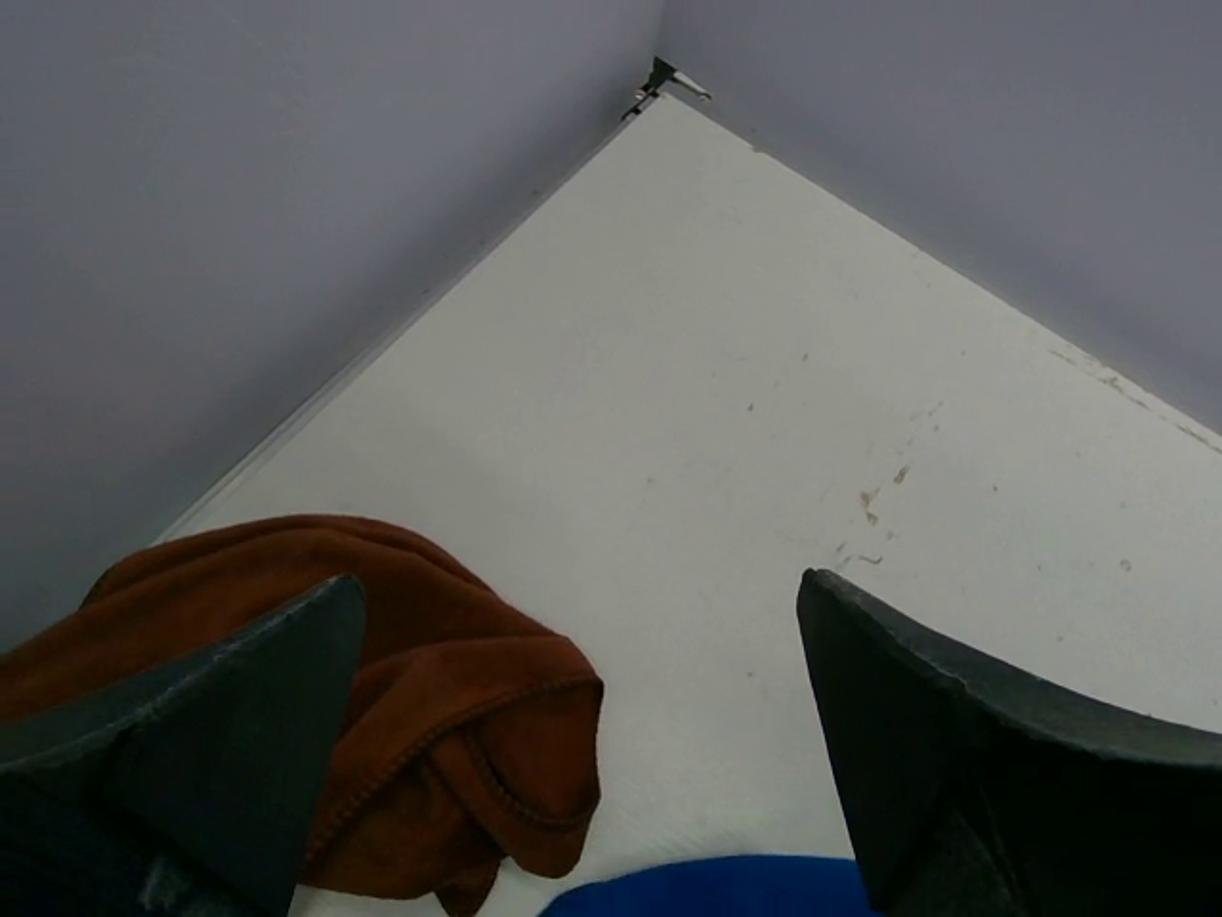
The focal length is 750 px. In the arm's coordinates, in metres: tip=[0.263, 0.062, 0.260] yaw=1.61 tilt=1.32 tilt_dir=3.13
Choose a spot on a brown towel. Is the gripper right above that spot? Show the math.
Brown towel: at (440, 707)
Where the gripper would land: (513, 734)
Error right in the image ≈ -0.033 m
Error up in the image ≈ 0.007 m
Image right, in the arm's axes = (cos(yaw), sin(yaw)) = (cos(1.61), sin(1.61)) = (-0.039, 0.999)
Image up, in the arm's axes = (-sin(yaw), cos(yaw)) = (-0.999, -0.039)
Move = error right × image right + error up × image up = -0.033 × (-0.039, 0.999) + 0.007 × (-0.999, -0.039) = (-0.006, -0.033) m
New position = tip + move = (0.263, 0.062) + (-0.006, -0.033) = (0.257, 0.029) m
Length of the move = √((-0.006)² + (-0.033)²) = 0.034 m
Lined up (within 0.02 m)? 0.034 ≥ 0.02, so no
